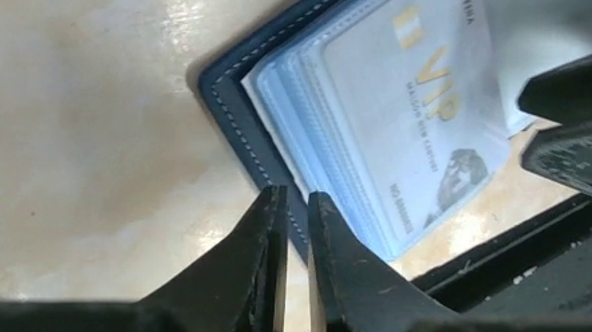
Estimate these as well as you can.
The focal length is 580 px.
Measured only along the gripper's pointing direction, how far away from the fingertips is the blue card holder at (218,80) in cm?

2.2

Which way is the blue card holder from the fingertips, left or right, and how far in cm?

1.9 to the left

